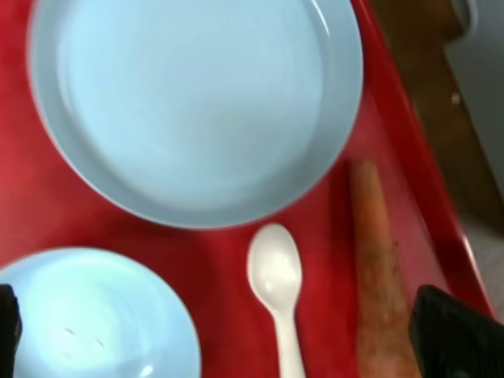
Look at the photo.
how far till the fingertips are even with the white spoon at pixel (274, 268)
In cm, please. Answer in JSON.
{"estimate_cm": 12.8}
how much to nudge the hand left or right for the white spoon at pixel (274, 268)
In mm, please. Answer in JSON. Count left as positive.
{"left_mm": -34}
